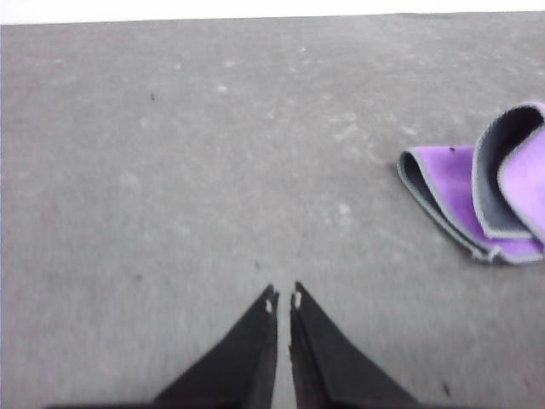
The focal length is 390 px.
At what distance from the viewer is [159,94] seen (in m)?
0.43

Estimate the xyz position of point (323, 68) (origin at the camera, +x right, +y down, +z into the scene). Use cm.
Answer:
(5.2, -17.9, 51.2)

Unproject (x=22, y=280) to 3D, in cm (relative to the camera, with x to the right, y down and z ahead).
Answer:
(-15.7, 4.6, 23.5)

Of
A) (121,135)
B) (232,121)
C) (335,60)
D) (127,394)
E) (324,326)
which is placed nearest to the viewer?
(324,326)

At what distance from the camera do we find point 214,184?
315mm

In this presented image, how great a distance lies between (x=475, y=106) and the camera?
0.45 metres

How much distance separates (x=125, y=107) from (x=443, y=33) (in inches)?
20.74

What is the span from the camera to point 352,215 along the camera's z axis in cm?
29.4

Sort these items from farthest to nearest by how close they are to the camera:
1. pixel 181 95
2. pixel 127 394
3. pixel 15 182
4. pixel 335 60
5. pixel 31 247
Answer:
pixel 335 60 > pixel 181 95 > pixel 15 182 > pixel 31 247 > pixel 127 394

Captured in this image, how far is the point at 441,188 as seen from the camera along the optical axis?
11.64 inches

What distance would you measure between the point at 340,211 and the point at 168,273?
5.25 inches

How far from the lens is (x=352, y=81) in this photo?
0.49 m

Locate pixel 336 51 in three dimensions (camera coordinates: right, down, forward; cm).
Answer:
(7.7, -22.1, 56.4)

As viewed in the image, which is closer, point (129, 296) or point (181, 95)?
point (129, 296)

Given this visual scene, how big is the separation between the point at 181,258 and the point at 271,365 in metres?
0.17

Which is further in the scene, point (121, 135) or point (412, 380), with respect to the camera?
point (121, 135)

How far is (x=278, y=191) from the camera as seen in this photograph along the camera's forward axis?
31.3cm

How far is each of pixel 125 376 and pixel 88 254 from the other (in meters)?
0.09

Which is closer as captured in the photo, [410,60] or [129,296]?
[129,296]

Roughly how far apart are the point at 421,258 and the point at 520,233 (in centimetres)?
7.0

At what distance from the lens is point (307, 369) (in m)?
0.08

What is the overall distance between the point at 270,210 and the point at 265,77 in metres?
0.25

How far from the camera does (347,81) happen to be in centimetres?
48.5
